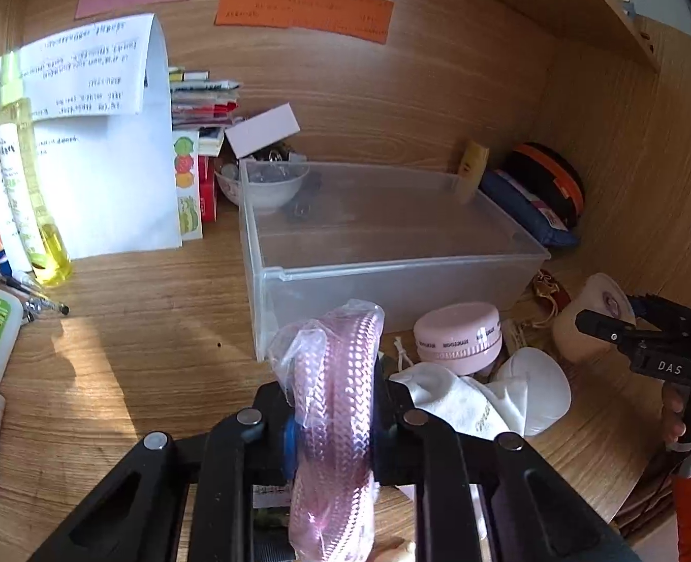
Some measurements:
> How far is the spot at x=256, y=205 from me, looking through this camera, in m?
about 0.309 meters
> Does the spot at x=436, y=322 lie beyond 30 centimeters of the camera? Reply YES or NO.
NO
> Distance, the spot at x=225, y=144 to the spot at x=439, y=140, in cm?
about 31.9 centimeters
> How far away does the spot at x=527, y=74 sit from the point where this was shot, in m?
about 0.378 meters
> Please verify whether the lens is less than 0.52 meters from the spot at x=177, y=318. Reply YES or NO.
YES
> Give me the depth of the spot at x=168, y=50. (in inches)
about 9.3 inches
